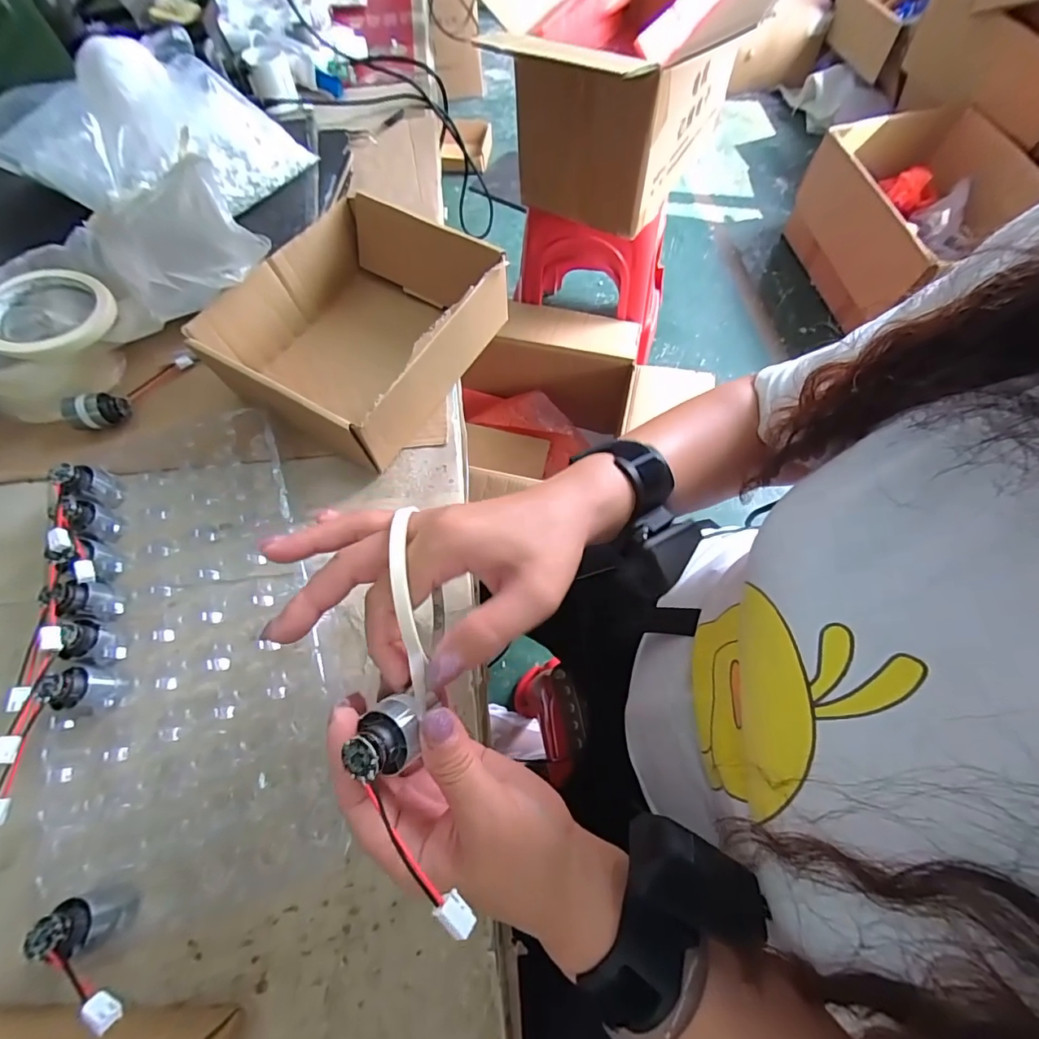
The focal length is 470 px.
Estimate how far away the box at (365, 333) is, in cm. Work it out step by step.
Edges: (233, 288), (444, 420)
Real size: about 22.2 cm
Apparent size = sqrt((444 - 233)^2 + (420 - 288)^2) = 249 px
Depth = focal length * real size / apparent size = 470 * 22.2 / 249 = 41.9 cm
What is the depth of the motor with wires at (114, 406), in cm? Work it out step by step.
Edges: (62, 414), (198, 361)
Real size: about 13.0 cm
Apparent size = sqrt((198 - 62)^2 + (414 - 361)^2) = 146 px
Depth = focal length * real size / apparent size = 470 * 13.0 / 146 = 41.8 cm
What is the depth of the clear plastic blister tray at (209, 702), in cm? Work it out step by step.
Edges: (183, 470), (189, 915)
Real size: about 31.3 cm
Apparent size = sqrt((189 - 183)^2 + (915 - 470)^2) = 445 px
Depth = focal length * real size / apparent size = 470 * 31.3 / 445 = 33.1 cm
